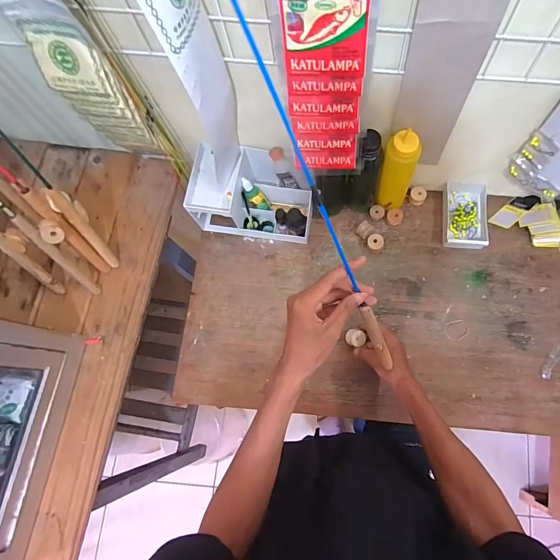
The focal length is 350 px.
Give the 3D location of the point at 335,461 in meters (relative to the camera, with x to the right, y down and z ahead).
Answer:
(0.078, 0.252, 0.451)

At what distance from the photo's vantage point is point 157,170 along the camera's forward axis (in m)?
0.776

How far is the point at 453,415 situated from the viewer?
60.7cm

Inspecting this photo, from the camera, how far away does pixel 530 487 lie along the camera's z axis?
3.421 feet

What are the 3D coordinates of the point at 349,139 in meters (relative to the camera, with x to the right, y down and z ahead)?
(0.115, -0.215, 0.571)

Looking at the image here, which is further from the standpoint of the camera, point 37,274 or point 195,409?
point 195,409

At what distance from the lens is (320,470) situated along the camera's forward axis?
432 millimetres

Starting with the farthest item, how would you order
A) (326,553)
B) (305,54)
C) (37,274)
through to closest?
(37,274)
(305,54)
(326,553)

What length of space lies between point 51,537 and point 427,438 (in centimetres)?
60.4

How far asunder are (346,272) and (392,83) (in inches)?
13.19

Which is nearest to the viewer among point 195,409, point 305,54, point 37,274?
point 305,54

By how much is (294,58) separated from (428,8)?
0.530 ft

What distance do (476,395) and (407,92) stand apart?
536mm

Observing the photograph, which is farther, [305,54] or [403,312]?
[403,312]

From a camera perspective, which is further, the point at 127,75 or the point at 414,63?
the point at 127,75

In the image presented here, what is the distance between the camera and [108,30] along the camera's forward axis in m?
0.562

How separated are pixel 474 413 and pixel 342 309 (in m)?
0.413

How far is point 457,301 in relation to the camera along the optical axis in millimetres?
664

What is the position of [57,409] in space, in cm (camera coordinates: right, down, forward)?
(-35.3, 21.8, 61.4)

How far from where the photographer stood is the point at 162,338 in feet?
4.800

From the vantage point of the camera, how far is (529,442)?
1.123 metres

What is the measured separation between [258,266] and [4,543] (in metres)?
0.584

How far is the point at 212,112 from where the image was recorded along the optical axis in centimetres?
55.9
